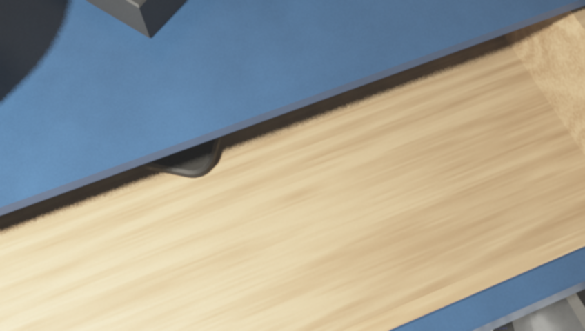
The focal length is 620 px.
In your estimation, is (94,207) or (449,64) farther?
(449,64)

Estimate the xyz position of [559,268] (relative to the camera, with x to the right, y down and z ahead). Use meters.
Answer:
(0.104, 0.040, 0.240)

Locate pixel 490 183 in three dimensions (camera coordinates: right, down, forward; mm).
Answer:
(107, 10, 332)

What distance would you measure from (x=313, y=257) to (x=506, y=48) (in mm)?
174

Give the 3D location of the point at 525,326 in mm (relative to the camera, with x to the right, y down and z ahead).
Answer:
(175, 121, 463)

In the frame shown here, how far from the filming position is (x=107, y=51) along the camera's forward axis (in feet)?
0.895

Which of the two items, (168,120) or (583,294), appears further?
(583,294)

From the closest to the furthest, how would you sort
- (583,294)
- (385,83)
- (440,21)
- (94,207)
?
(440,21) → (94,207) → (385,83) → (583,294)

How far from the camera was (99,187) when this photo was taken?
1.089 ft

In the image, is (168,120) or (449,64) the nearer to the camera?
(168,120)

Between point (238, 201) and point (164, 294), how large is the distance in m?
0.061

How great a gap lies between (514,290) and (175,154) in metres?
0.184

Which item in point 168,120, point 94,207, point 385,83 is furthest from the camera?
point 385,83

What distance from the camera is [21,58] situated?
0.271 meters

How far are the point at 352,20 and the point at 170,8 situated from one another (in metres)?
0.082

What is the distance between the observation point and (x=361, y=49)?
0.272m

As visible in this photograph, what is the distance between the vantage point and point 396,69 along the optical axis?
0.272 m

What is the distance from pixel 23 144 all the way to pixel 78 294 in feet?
0.299

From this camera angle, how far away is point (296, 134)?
1.131 ft

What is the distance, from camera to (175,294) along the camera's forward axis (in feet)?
1.009

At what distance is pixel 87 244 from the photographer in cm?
31.9

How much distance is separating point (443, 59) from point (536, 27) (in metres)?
0.054

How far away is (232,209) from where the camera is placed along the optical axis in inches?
12.85
